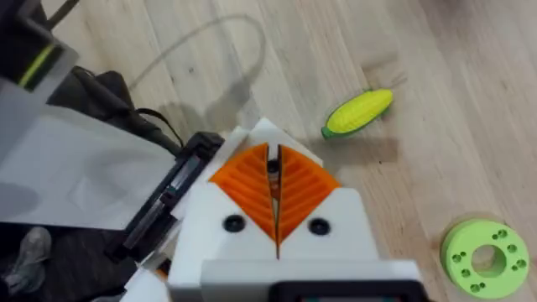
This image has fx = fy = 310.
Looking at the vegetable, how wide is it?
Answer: The width across the vegetable works out to 3.4 centimeters.
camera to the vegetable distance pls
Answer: The estimated depth of the vegetable from the camera is 34.8 centimeters.
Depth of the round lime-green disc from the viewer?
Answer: In this image, the depth of the round lime-green disc is roughly 36.6 centimeters.
